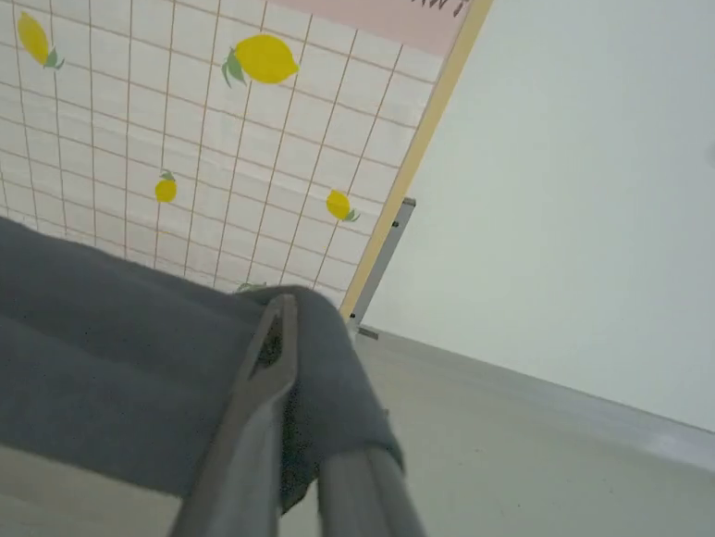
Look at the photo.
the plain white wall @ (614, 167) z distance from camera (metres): 0.744
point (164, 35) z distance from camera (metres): 0.480
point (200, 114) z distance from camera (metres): 0.529
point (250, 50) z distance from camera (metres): 0.491
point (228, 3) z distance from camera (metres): 0.464
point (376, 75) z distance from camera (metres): 0.507
